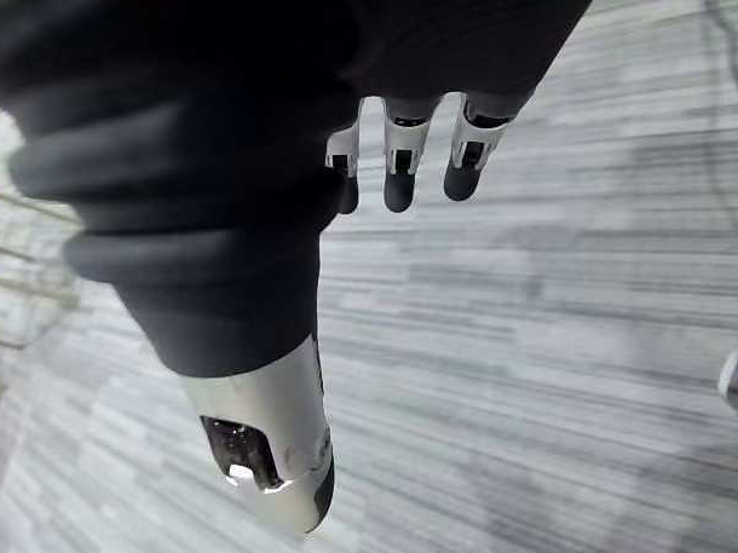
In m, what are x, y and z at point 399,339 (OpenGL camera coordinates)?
(0.056, -0.116, -0.671)

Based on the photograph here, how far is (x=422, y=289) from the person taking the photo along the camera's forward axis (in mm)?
678

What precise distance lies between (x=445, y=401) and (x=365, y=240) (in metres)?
0.357

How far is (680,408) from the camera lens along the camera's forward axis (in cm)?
45.8

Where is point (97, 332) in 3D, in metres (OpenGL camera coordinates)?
(-0.917, -0.188, -1.210)

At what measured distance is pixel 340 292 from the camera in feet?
2.510

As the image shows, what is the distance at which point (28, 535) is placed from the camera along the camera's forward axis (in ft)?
3.623

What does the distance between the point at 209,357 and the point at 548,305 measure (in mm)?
594

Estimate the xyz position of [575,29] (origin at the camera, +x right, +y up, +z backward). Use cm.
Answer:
(36.5, 43.7, -67.9)

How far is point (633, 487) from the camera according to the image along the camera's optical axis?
17.91 inches

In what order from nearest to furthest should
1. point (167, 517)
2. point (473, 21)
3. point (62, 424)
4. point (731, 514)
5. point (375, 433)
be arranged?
point (473, 21)
point (731, 514)
point (375, 433)
point (167, 517)
point (62, 424)

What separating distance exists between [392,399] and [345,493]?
18.6 centimetres

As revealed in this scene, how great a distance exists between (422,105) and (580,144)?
2.077 feet

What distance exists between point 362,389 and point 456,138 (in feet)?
1.974

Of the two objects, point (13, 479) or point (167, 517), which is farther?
point (13, 479)

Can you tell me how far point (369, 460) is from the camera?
629 mm

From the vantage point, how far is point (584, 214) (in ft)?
1.922

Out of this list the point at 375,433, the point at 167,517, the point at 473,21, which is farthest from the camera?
the point at 167,517

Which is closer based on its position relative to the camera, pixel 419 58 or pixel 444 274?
pixel 419 58

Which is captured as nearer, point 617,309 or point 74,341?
point 617,309

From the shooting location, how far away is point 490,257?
63.6 centimetres

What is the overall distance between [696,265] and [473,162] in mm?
529

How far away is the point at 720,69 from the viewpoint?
550mm
